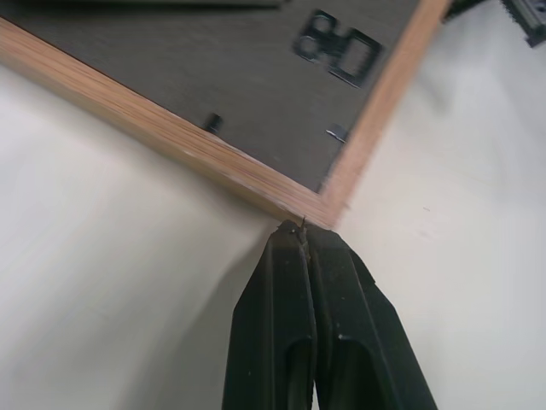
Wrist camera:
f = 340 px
1. Say the depth of pixel (464, 176). Give it in cm. Digits only.
14
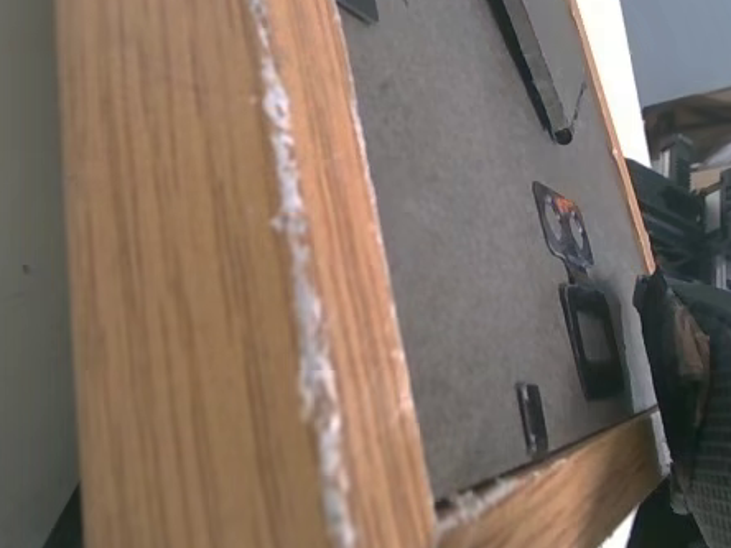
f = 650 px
2. Say the depth of pixel (588, 97). Give it in cm. Digits only.
16
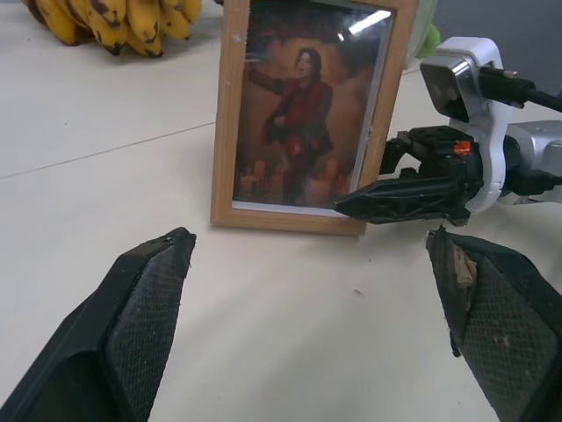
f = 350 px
3. Say the depth of pixel (484, 118). Give it in cm. Digits only.
22
